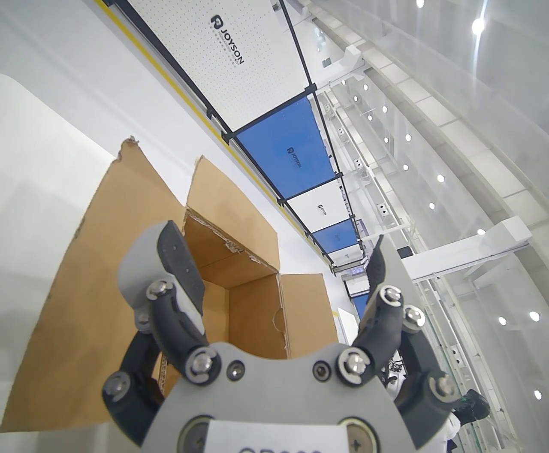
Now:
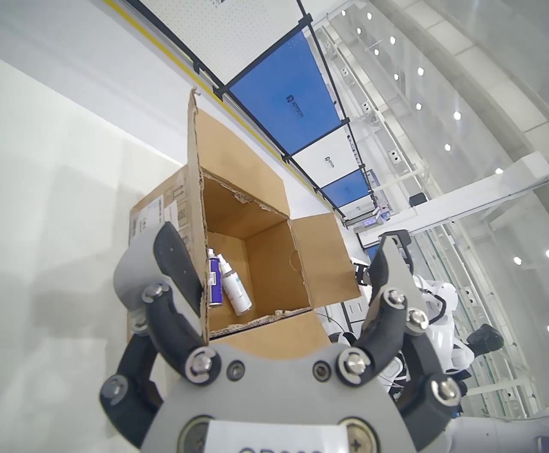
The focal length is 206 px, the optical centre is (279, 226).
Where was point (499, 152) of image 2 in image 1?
[480, 214]
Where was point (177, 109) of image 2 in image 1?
[185, 147]
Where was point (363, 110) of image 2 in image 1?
[355, 166]
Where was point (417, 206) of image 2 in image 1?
[403, 259]
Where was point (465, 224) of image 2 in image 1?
[450, 281]
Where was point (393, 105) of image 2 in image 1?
[382, 164]
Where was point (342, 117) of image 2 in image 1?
[336, 170]
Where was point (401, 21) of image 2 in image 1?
[393, 93]
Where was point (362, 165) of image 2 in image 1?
[352, 216]
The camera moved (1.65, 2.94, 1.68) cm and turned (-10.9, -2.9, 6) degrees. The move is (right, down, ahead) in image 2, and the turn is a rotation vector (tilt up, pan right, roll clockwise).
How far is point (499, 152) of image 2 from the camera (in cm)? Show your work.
Same point in image 1: (480, 214)
Lens distortion: too large to triangulate
Depth ≈ 432.1 cm
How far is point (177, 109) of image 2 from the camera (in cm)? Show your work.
Same point in image 1: (185, 147)
Lens distortion: small
Without the rotation = (185, 147) rotated by (10.9, 2.9, -6) degrees = (179, 112)
Disparity in y = 112 − 109 = 3 px, too small to triangulate
Depth ≈ 154.4 cm
